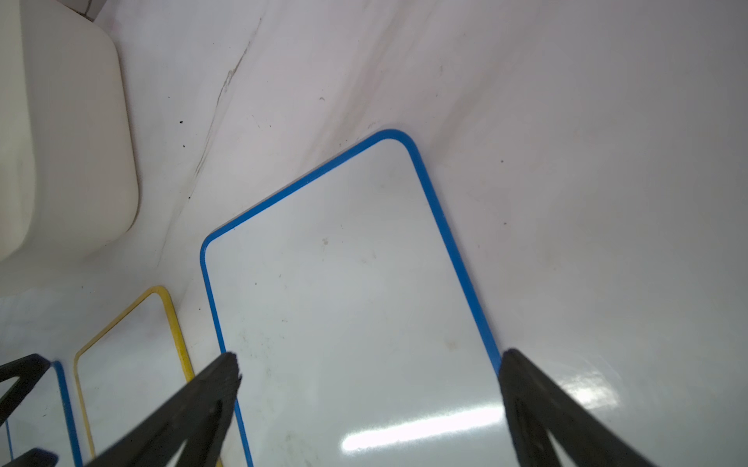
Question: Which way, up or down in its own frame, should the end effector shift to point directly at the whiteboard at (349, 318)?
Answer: down

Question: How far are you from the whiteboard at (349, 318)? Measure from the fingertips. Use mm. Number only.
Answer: 96

